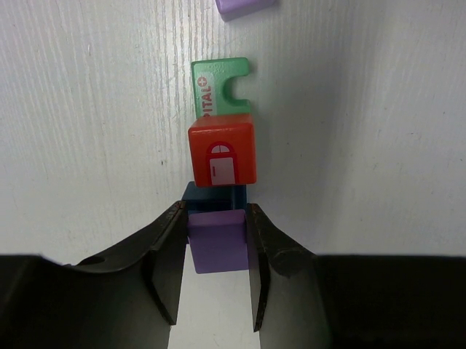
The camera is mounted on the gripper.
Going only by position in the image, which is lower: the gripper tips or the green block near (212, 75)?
The gripper tips
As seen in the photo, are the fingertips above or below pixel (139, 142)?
Below
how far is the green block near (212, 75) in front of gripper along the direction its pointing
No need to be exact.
5 centimetres
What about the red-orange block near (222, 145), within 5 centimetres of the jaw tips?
Yes
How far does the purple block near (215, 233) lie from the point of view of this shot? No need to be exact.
14 centimetres
